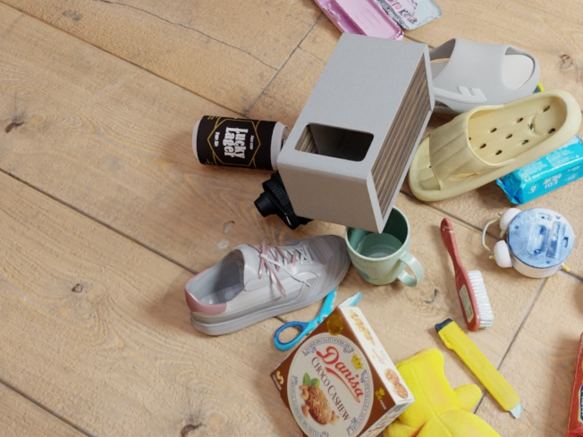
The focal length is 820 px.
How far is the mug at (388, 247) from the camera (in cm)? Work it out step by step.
Edge pixels: (392, 209), (416, 285)
True size parallel to the image plane ~ 10.6 cm
Size in pixels = sqrt((416 - 392)**2 + (285 - 209)**2) = 80 px
Distance = focal length * true size / size in pixels = 820 * 10.6 / 80 = 108.7 cm
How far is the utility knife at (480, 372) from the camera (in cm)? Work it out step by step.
Edge pixels: (438, 322), (521, 412)
True size parallel to the image plane ~ 15.7 cm
Size in pixels = sqrt((521 - 438)**2 + (412 - 322)**2) = 122 px
Distance = focal length * true size / size in pixels = 820 * 15.7 / 122 = 105.5 cm
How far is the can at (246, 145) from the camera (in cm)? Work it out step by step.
Edge pixels: (192, 136), (283, 144)
True size parallel to the image plane ~ 13.2 cm
Size in pixels = sqrt((283 - 192)**2 + (144 - 136)**2) = 91 px
Distance = focal length * true size / size in pixels = 820 * 13.2 / 91 = 118.9 cm
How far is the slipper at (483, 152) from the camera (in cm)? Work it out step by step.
Edge pixels: (407, 182), (576, 102)
True size parallel to the image plane ~ 25.3 cm
Size in pixels = sqrt((576 - 407)**2 + (182 - 102)**2) = 187 px
Distance = focal length * true size / size in pixels = 820 * 25.3 / 187 = 110.9 cm
